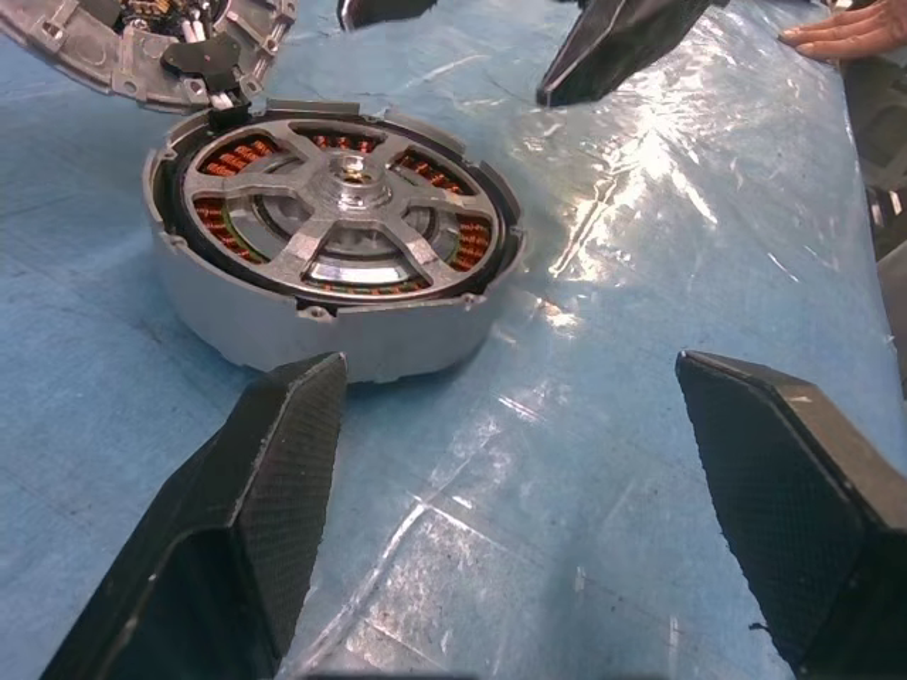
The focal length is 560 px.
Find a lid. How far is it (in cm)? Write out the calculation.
Location: (175, 55)
Opposite edges: (37, 55), (275, 55)
Size in pixels = 275 - 37 = 238 px
Physical size: about 5.9 cm
Distance = focal length * physical size / size in pixels = 560 * 5.9 / 238 = 13.9 cm
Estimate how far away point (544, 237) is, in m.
0.210
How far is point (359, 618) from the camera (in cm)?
10.7
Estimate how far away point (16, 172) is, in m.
0.159
